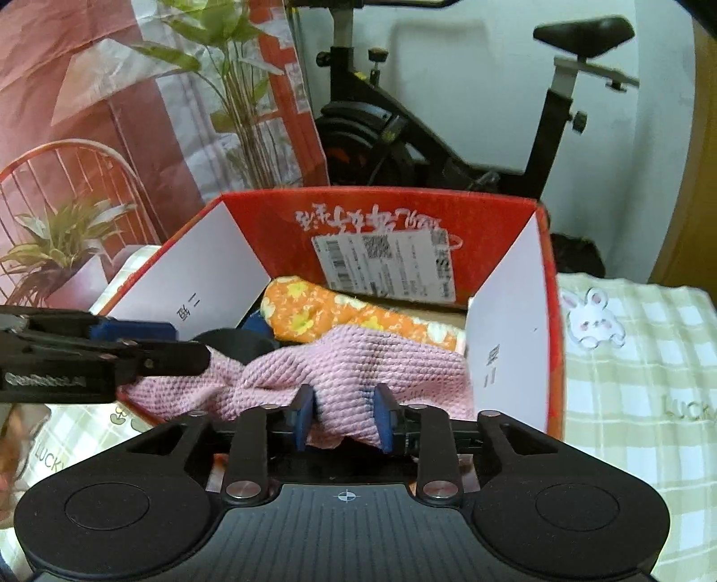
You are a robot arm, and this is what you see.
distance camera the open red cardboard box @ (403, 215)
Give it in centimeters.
26.6 centimetres
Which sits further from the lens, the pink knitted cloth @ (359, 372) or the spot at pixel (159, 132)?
the spot at pixel (159, 132)
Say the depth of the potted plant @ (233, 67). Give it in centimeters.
58.5 centimetres
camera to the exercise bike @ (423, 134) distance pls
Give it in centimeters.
80.2 centimetres
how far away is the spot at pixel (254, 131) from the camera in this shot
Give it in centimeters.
70.7 centimetres
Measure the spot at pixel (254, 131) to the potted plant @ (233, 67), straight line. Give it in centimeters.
17.6 centimetres
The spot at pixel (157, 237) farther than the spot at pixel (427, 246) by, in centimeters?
34.4 centimetres
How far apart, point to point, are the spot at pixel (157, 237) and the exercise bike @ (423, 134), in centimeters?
71.6 centimetres
